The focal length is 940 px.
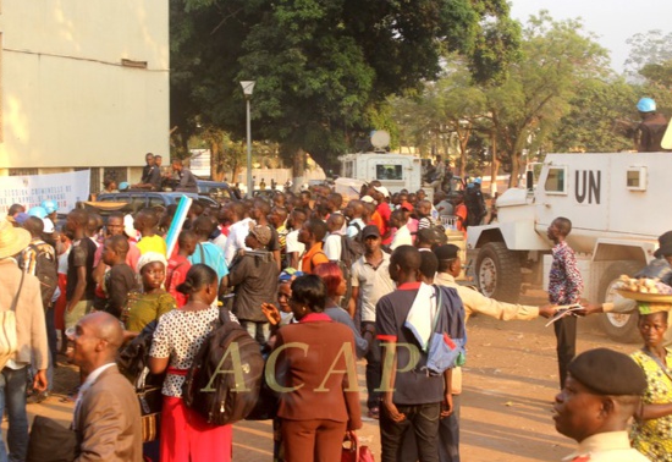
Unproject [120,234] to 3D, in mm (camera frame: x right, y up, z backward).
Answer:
(-1952, -28, -8511)

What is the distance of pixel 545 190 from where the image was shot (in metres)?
13.7

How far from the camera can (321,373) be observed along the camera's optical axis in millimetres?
5076

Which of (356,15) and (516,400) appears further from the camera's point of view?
(356,15)

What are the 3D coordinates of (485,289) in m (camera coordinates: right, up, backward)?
(2.34, -0.91, -14.71)

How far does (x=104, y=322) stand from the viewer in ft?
14.0

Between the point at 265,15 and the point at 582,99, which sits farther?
the point at 582,99

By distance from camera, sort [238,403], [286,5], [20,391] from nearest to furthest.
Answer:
[238,403], [20,391], [286,5]

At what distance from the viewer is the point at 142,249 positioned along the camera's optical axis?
8.52 m

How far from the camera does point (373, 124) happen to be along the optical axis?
103 feet

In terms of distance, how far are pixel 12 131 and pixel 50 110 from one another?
1.42m

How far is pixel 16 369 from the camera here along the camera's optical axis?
251 inches

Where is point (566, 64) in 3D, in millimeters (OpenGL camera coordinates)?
(10688, 7740, -43597)

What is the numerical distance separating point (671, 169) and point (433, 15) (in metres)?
18.9

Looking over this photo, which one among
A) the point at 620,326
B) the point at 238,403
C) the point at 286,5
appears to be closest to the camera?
the point at 238,403

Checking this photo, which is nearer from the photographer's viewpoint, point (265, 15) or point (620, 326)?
point (620, 326)

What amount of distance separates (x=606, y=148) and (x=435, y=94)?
10331mm

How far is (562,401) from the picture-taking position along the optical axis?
2993 mm

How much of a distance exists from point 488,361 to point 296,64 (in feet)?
62.6

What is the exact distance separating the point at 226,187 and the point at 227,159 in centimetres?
3989

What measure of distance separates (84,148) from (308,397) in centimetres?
2026

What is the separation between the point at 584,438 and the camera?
2.87 meters

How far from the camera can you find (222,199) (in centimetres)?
1921
